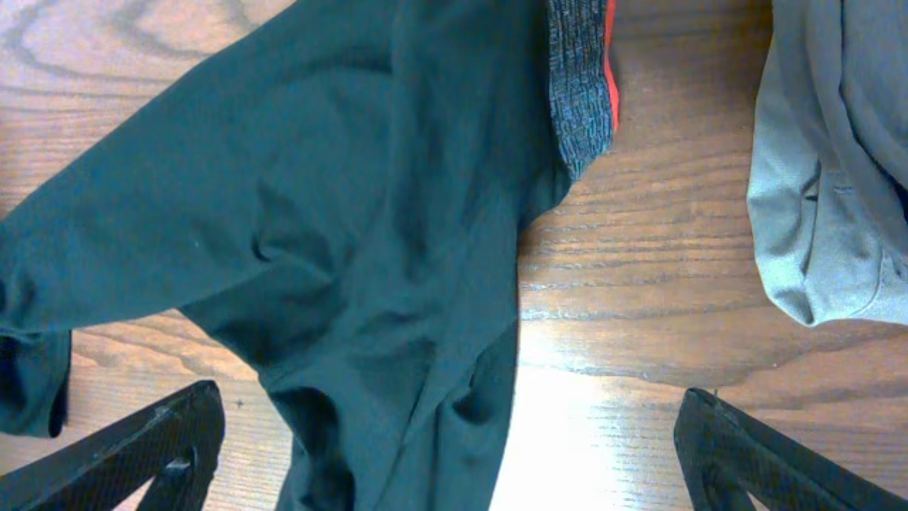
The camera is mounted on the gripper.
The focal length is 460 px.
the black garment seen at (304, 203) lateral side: Left.
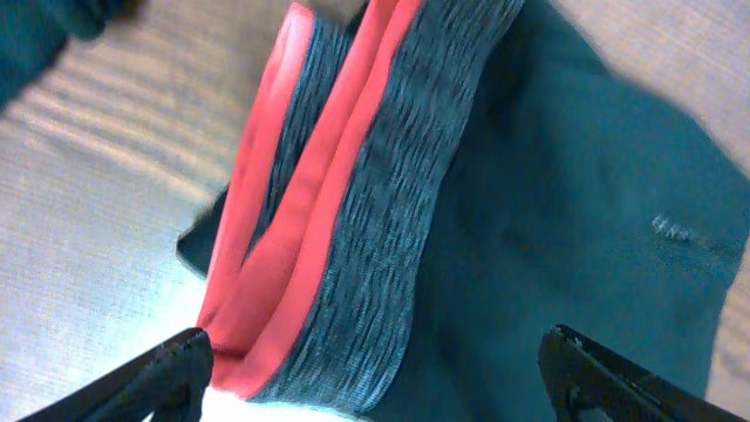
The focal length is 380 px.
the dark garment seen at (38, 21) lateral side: Left.
